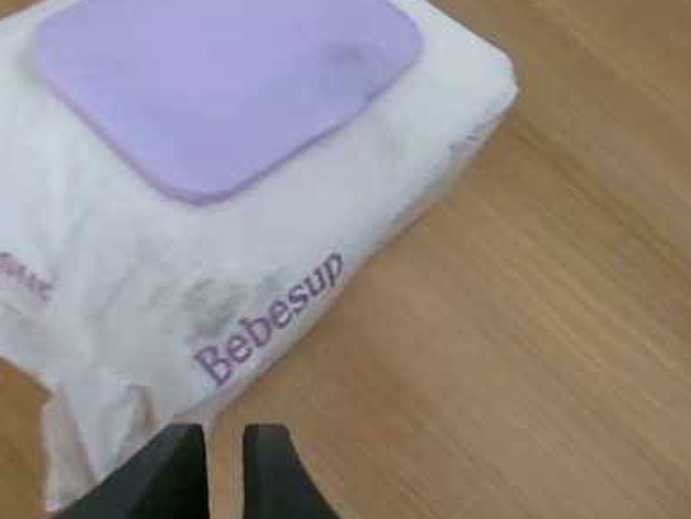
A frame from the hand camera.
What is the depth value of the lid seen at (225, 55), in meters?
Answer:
0.179 m.
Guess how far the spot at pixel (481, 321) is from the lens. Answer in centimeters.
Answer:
27.2 cm.
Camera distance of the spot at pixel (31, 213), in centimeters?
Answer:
15.4 cm.
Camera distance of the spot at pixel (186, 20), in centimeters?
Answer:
18.1 cm.
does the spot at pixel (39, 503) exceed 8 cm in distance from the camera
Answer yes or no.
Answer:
Yes.
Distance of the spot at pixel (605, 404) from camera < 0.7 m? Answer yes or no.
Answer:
Yes.
